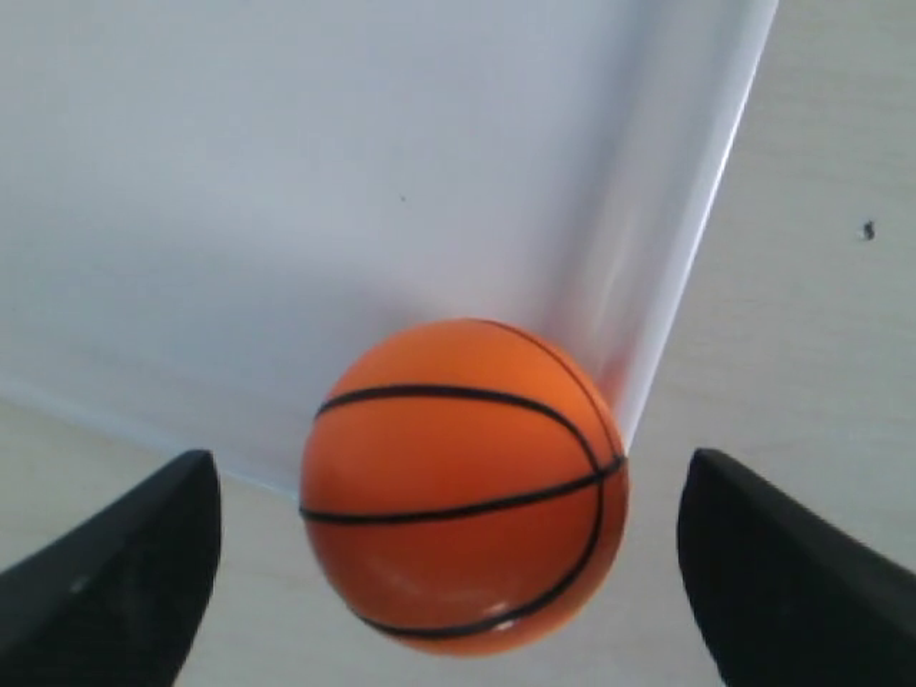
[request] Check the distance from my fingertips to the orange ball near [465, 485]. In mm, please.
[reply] 16
